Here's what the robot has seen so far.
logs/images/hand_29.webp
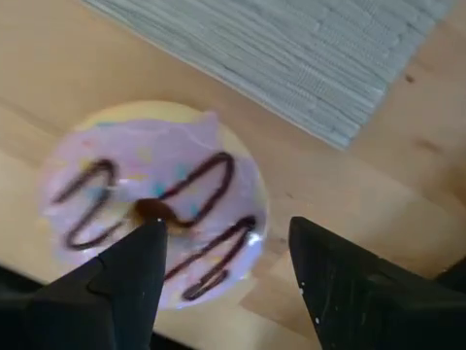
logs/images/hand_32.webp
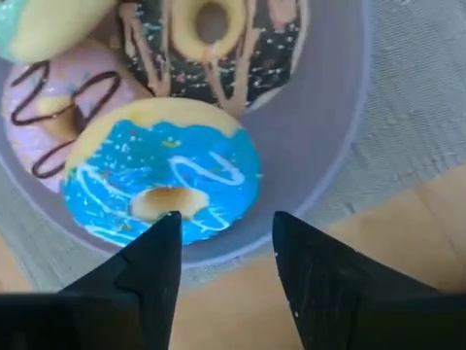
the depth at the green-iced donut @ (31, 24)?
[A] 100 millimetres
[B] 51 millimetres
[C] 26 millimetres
[A]
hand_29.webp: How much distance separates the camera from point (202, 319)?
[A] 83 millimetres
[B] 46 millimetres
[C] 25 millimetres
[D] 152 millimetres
[D]
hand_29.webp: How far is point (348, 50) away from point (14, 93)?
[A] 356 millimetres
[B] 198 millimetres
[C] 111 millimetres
[C]
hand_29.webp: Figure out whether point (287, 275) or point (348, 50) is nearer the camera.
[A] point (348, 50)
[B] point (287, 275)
[A]
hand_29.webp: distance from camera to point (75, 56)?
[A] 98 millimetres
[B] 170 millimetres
[A]
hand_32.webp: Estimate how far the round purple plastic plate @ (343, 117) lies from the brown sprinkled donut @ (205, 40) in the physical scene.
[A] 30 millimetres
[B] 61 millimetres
[B]
